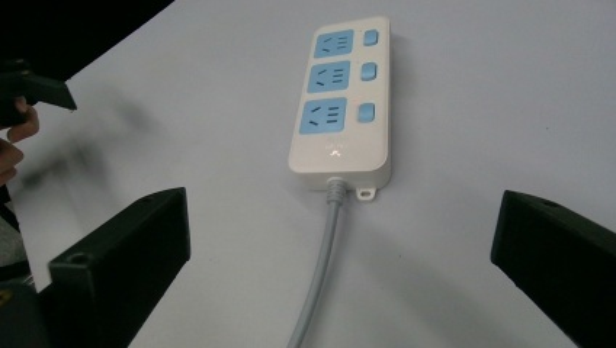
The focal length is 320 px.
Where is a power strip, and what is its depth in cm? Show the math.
Pixel: (340, 134)
Edges: (298, 108), (388, 108)
Apparent size = 388 - 298 = 90 px
Actual size ≈ 7.0 cm
Depth = focal length × actual size / apparent size = 320 × 7.0 / 90 = 24.9 cm
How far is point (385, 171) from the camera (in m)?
0.21
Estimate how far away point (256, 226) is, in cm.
24.3
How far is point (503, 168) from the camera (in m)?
0.21
